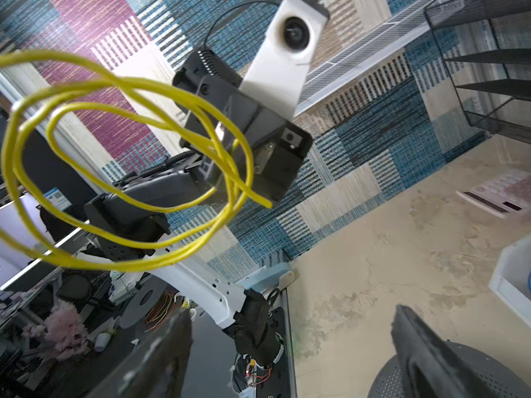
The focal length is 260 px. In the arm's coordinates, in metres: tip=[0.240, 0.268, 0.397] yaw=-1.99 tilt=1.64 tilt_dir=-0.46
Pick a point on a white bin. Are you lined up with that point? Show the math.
White bin: at (521, 302)
Going straight down, the gripper lands: below the image
Offset right in the image ≈ 0.173 m
Offset up in the image ≈ 0.199 m
Image right, in the arm's axes = (cos(yaw), sin(yaw)) = (cos(-1.99), sin(-1.99)) = (-0.407, -0.913)
Image up, in the arm's axes = (-sin(yaw), cos(yaw)) = (0.913, -0.407)
Move = offset right × image right + offset up × image up = 0.173 × (-0.407, -0.913) + 0.199 × (0.913, -0.407) = (0.111, -0.239) m
New position = tip + move = (0.240, 0.268) + (0.111, -0.239) = (0.351, 0.029) m
Distance to move = √(0.111² + (-0.239)²) = 0.264 m
Lined up (within 0.02 m)? 0.264 ≥ 0.02, so no
